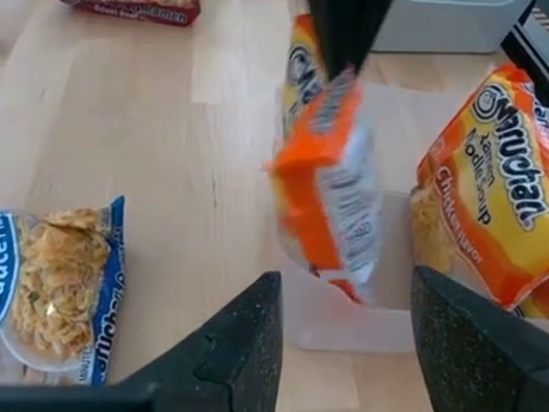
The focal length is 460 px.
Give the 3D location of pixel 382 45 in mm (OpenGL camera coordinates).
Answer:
(106, 156, -446)

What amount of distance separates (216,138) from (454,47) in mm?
283

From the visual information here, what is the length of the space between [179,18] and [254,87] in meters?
0.107

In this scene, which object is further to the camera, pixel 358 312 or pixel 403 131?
pixel 403 131

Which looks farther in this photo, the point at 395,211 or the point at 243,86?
the point at 243,86

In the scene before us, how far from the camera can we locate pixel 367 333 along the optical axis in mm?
256

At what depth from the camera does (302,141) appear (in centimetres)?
15.1

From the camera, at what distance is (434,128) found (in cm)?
39.0

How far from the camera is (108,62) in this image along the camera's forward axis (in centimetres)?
38.4

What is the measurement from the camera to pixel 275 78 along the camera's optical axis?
1.324ft

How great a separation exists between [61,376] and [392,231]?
212 millimetres

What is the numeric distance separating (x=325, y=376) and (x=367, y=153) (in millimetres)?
128

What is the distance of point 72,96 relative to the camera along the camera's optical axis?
0.351m

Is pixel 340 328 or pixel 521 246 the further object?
pixel 340 328

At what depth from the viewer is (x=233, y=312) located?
3.23 inches

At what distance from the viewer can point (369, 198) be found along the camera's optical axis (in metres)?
0.174

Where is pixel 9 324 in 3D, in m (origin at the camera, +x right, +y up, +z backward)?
(-0.116, -0.052, -0.203)
